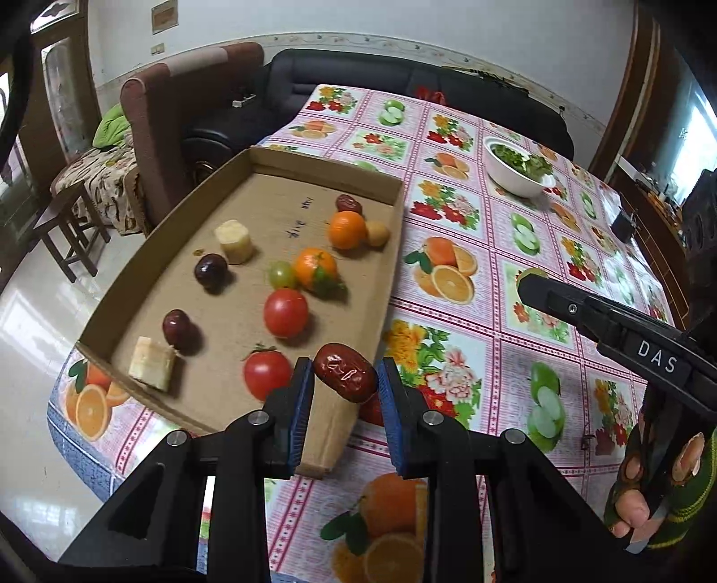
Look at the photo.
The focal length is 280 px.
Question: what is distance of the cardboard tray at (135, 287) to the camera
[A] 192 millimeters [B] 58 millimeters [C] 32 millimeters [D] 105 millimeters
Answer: [A] 192 millimeters

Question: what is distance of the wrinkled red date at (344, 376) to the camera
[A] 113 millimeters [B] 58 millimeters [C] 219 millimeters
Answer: [A] 113 millimeters

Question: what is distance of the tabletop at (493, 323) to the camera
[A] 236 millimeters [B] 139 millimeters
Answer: [A] 236 millimeters

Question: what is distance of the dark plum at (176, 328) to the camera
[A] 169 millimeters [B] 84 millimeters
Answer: [A] 169 millimeters

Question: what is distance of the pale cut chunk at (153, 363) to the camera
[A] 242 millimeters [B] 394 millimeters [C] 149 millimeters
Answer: [C] 149 millimeters

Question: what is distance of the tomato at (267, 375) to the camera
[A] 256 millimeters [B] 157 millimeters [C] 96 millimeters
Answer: [B] 157 millimeters

